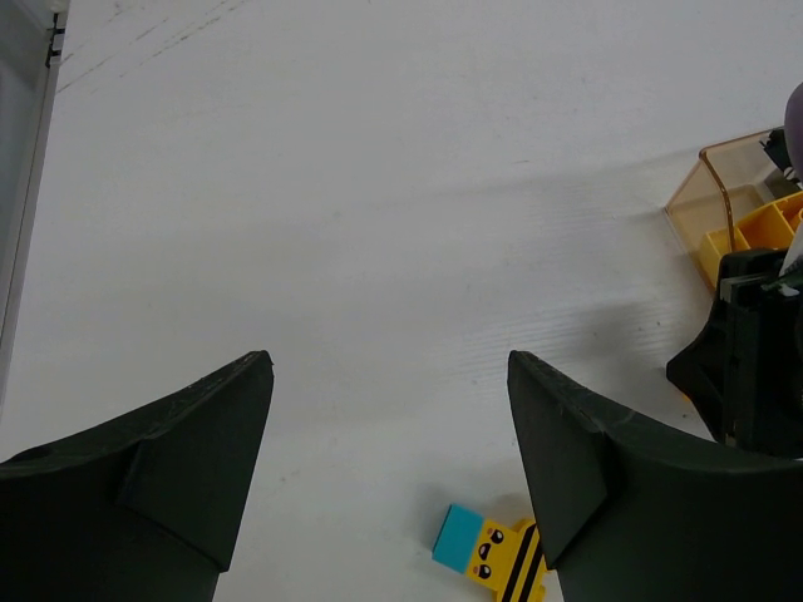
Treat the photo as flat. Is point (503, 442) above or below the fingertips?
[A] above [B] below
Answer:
[B]
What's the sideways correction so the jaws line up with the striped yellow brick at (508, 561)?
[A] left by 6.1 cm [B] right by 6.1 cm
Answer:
[B]
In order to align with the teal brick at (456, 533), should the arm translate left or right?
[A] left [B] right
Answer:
[B]
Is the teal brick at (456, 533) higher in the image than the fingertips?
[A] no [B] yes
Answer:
[A]
